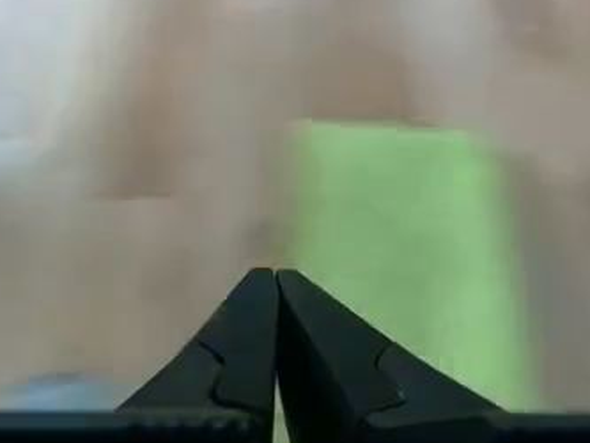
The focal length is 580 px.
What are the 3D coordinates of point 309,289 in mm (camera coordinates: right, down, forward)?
(2, 11, 96)

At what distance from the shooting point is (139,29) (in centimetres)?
33.9

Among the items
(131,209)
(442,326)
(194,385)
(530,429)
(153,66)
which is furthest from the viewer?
(153,66)

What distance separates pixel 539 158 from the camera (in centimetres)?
26.8

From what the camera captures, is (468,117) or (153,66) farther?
(153,66)

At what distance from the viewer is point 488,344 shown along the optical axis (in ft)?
0.759

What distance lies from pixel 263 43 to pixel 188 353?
27.8 cm

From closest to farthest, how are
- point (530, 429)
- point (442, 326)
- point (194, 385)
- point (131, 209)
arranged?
1. point (530, 429)
2. point (194, 385)
3. point (442, 326)
4. point (131, 209)

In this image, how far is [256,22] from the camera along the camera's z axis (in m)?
0.330

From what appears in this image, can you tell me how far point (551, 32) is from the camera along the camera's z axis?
0.300 metres

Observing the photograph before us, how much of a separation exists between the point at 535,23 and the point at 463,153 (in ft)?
0.295

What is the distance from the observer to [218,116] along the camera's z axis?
0.299 m

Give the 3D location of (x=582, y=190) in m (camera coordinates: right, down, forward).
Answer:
(0.121, -0.014, 0.258)

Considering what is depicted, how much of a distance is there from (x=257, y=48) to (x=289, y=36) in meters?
0.019

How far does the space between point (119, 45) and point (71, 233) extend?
128 millimetres

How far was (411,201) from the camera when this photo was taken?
26.4 centimetres

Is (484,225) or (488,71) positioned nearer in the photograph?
(484,225)

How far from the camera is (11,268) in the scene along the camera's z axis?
0.268 metres

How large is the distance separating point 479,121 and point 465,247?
67mm

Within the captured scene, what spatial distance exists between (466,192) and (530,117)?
51 mm

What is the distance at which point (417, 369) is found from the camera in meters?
0.070

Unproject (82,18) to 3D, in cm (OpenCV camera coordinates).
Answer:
(-13.7, -13.1, 35.1)

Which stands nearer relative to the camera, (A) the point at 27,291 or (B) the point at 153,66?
(A) the point at 27,291
